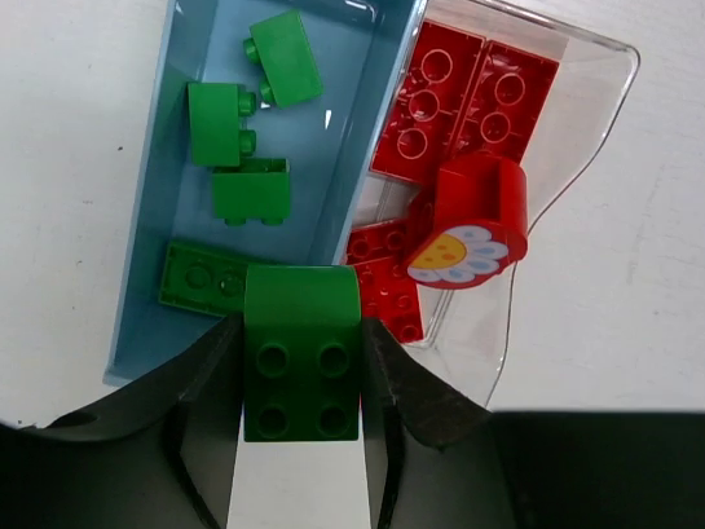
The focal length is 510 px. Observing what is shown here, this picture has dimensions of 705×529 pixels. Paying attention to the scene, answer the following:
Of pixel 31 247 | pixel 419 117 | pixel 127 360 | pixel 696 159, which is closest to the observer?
pixel 127 360

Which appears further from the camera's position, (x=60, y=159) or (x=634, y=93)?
(x=634, y=93)

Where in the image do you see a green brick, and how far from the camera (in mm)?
(300, 343), 131 mm

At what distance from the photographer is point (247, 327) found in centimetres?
13.0

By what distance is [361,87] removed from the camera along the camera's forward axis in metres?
0.22

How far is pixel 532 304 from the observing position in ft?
0.92

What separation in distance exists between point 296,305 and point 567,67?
7.34 inches

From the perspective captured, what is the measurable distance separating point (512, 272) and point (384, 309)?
7.6 cm

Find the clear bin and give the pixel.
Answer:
[577,110]

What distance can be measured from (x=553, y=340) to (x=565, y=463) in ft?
0.91

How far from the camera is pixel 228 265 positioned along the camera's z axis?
24.3 centimetres

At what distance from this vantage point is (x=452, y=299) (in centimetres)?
27.3

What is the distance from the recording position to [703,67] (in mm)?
247

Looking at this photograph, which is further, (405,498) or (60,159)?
(60,159)

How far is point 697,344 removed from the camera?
300 mm

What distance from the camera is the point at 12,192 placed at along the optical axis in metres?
0.23

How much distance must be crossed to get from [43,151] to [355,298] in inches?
7.05

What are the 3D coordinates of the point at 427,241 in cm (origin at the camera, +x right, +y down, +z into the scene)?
(3.0, -0.9, 20.5)

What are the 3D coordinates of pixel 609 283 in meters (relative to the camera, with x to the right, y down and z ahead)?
(0.138, 0.011, 0.281)

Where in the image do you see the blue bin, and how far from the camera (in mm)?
(195, 32), 186 mm
